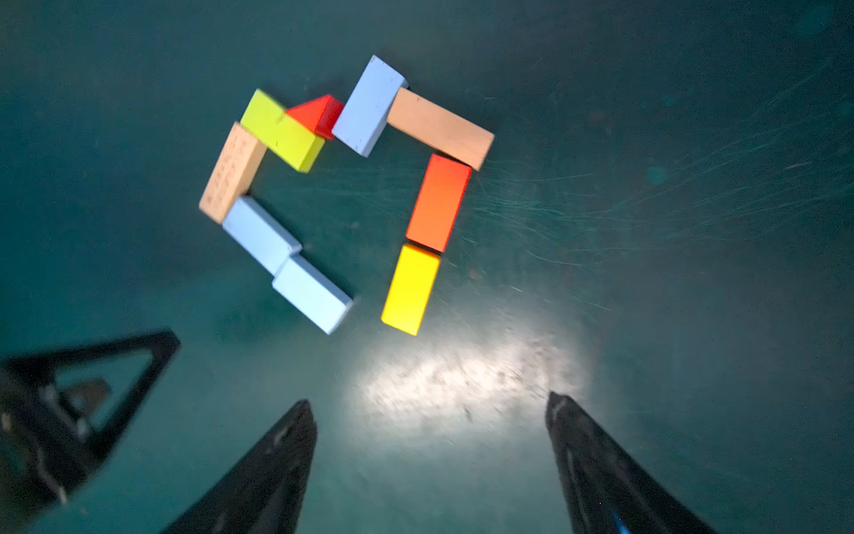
[request] If a bug swapped left and right in a detector, which object would it wrongly call the right one, the yellow block @ 416,269 or the tan block @ 241,154?
[reply] The tan block.
[request] Pick the item nearer the photo's right edge: the tan block @ 241,154 or the yellow block @ 416,269?
[reply] The yellow block.
[request] Reading the photo row by row from the bottom, which of the yellow block @ 416,269 or the light blue block @ 360,125 would you reach first?
[reply] The yellow block.
[request] Scanning the photo from top to bottom, do you reach the light blue block @ 360,125 before the yellow block @ 416,269?
[reply] Yes.
